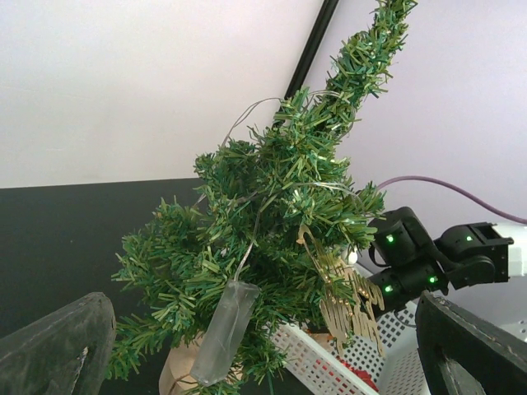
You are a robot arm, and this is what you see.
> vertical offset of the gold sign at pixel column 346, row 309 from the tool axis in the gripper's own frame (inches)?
It's 4 in down in the gripper's frame.
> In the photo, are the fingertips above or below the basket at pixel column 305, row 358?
The fingertips appear above the basket at pixel column 305, row 358 in the photo.
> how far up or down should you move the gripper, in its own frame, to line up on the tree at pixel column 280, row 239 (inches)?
It's 3 in down in the gripper's frame.
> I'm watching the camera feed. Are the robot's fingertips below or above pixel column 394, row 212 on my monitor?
The robot's fingertips appear below pixel column 394, row 212 in the shot.
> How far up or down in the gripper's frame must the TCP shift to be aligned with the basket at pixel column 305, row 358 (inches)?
Move the gripper 12 in down.
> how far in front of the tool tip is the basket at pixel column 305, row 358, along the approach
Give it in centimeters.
23 cm.
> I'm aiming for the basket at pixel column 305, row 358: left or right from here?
From what I can see, right.
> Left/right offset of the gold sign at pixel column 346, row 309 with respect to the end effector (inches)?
2 in to the right.
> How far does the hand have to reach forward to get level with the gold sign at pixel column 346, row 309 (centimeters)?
9 cm along the approach axis.
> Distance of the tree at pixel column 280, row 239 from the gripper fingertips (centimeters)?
Approximately 16 cm.
